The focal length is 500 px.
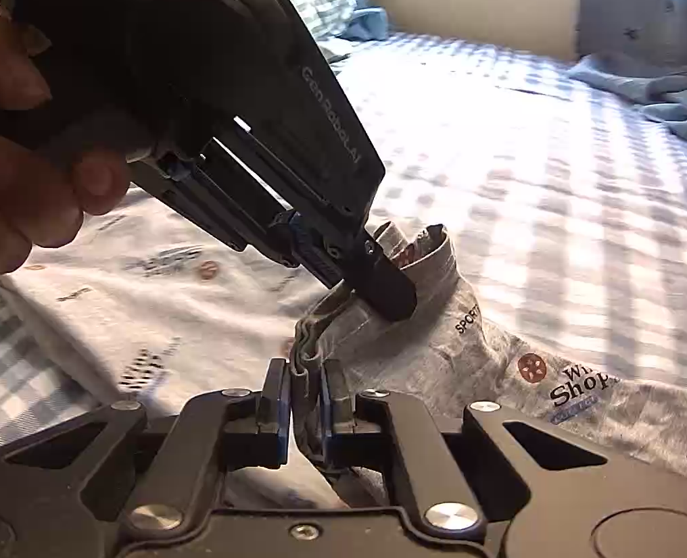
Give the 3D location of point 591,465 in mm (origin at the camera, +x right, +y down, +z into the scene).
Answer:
(41, 30, 71)

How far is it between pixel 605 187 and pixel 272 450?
52.9cm

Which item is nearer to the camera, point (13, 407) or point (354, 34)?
point (13, 407)

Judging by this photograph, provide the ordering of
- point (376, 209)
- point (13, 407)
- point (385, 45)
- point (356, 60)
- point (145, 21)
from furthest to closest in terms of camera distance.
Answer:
point (385, 45), point (356, 60), point (376, 209), point (13, 407), point (145, 21)

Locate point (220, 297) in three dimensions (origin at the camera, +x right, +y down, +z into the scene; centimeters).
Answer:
(-8.2, 1.3, 33.2)

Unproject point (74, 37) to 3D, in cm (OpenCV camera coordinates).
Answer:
(-7.2, -6.5, 11.1)

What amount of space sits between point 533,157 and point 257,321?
0.400m

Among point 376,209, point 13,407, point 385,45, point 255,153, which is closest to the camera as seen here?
point 255,153

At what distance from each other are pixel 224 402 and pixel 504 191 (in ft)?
1.436

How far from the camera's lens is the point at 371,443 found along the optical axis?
0.093 metres

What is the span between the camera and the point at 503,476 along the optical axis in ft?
0.230

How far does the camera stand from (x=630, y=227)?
436 millimetres

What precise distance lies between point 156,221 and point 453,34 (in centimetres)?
99.5

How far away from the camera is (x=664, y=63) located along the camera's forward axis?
0.934 metres

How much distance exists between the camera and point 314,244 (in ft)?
0.554

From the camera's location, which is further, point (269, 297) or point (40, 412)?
point (269, 297)

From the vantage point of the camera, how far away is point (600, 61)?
907mm

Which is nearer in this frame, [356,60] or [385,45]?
[356,60]

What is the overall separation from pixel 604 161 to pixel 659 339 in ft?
1.077

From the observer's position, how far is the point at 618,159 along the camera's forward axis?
1.882 feet

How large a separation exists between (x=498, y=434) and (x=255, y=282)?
27.8cm

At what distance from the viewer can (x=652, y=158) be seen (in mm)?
588

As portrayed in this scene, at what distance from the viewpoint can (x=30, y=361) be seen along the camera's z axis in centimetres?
27.4
